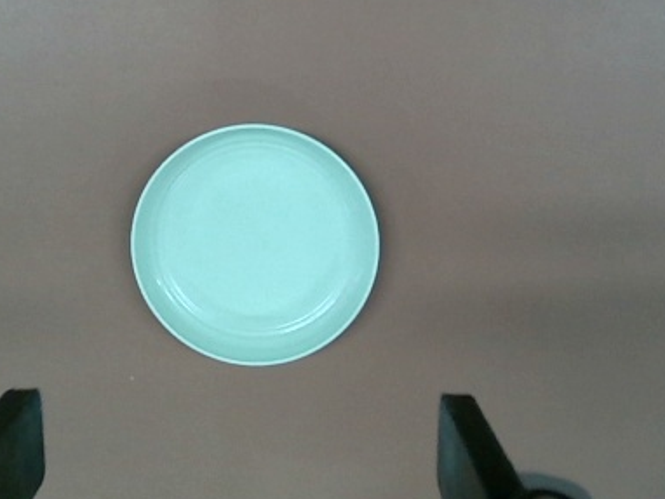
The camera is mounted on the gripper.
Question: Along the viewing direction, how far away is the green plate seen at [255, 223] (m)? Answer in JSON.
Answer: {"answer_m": 0.557}

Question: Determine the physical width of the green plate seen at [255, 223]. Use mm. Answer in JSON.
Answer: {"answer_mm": 199}

